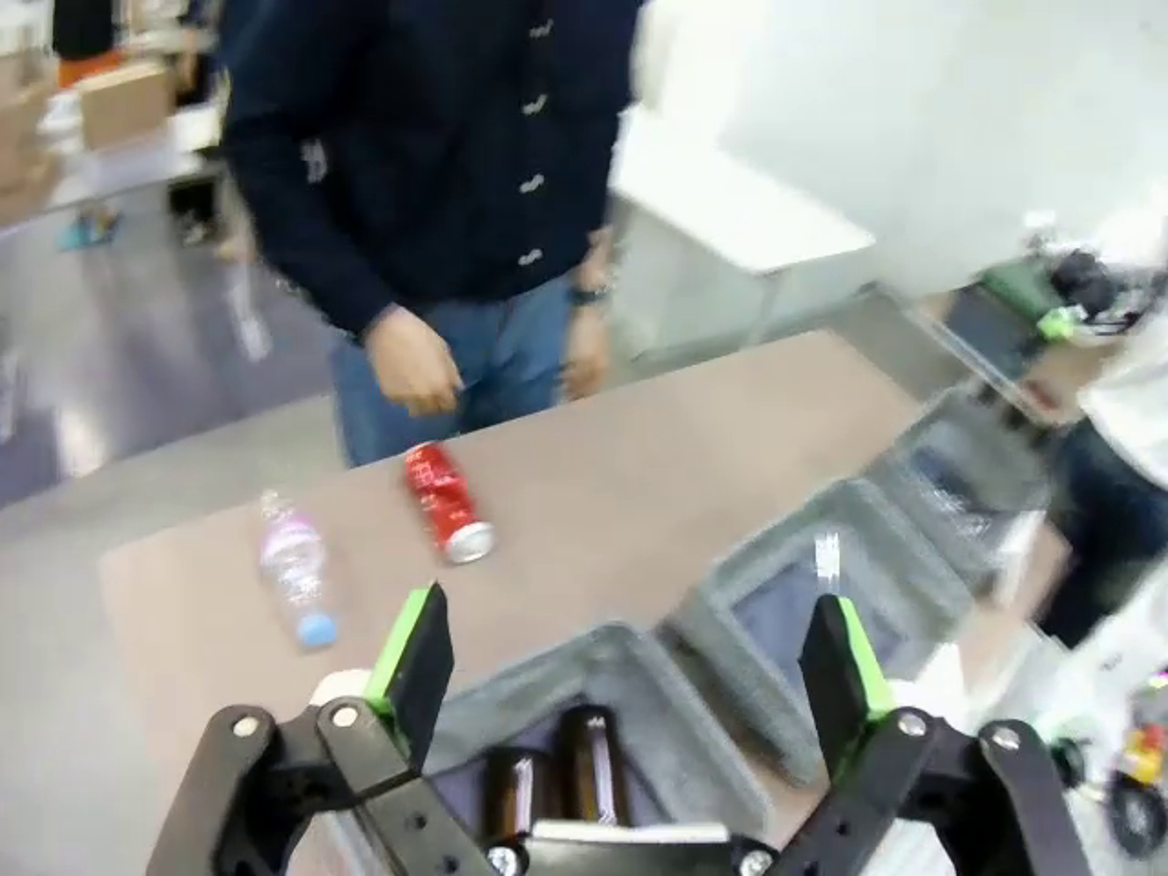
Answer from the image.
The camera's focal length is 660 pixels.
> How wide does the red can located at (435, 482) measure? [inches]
Just about 2.0 in.
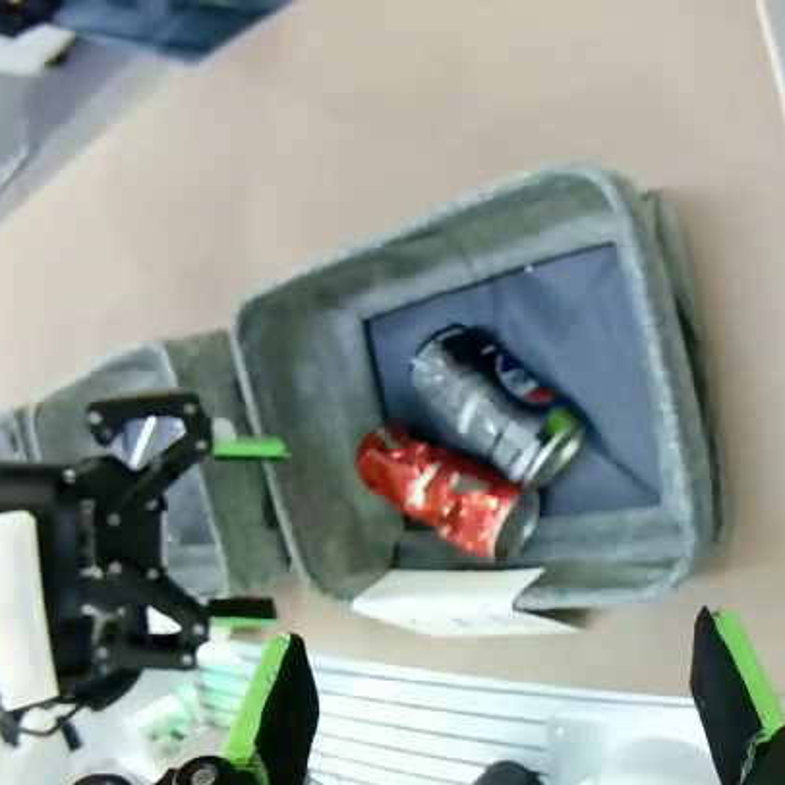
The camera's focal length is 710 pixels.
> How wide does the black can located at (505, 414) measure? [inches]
Just about 2.4 in.
